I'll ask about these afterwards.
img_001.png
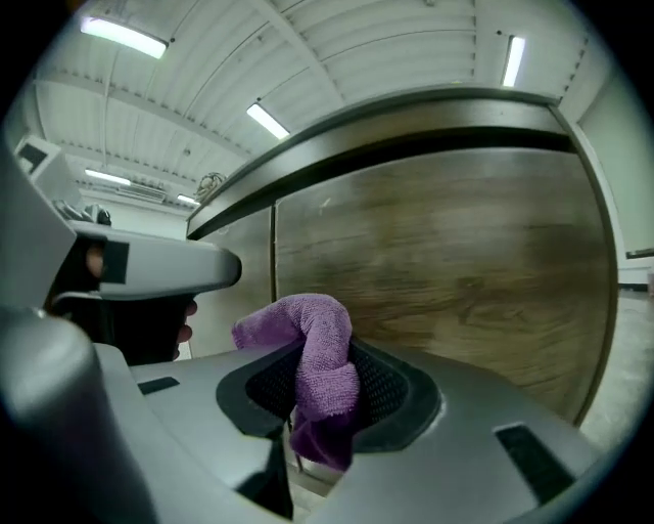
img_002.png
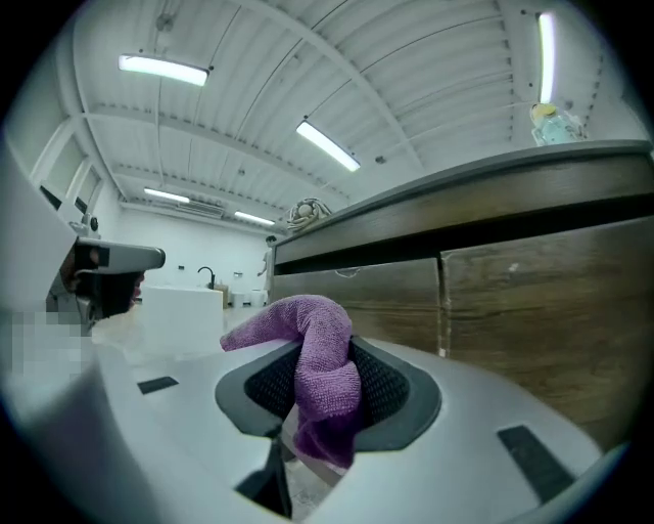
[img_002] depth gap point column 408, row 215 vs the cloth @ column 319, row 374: 10 centimetres
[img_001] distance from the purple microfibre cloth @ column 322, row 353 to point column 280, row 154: 23 centimetres
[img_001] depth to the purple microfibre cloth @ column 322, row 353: 8 centimetres
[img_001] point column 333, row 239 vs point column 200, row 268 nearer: point column 200, row 268
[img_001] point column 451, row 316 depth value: 9 centimetres
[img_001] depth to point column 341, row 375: 8 centimetres
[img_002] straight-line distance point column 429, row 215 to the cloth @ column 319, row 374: 19 centimetres
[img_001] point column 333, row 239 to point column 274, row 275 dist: 8 centimetres
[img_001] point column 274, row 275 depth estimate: 17 centimetres
